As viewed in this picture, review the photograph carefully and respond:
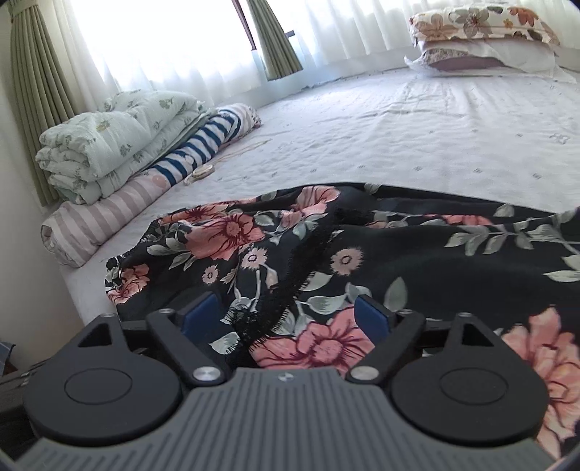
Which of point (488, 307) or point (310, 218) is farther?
point (310, 218)

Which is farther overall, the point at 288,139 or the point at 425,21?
the point at 425,21

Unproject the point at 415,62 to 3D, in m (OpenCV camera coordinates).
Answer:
(0.568, -0.743, 0.920)

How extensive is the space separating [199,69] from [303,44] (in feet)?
2.472

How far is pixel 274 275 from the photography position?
0.248 metres

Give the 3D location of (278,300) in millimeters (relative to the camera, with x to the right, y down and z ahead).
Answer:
(-6, 58, 222)

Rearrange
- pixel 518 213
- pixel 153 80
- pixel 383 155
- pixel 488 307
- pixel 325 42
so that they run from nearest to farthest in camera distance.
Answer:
pixel 488 307
pixel 518 213
pixel 383 155
pixel 153 80
pixel 325 42

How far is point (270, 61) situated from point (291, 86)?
0.296 m

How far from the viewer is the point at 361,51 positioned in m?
1.371

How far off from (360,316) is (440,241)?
0.397 feet

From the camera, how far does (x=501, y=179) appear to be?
0.246m

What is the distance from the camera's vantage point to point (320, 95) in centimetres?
123.1

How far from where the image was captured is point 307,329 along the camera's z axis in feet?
0.609

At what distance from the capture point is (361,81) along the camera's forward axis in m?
1.282

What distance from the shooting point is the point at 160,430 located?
36 mm

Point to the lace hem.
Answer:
[290, 279]

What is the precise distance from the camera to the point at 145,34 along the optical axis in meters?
0.941

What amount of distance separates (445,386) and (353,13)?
1.831 meters
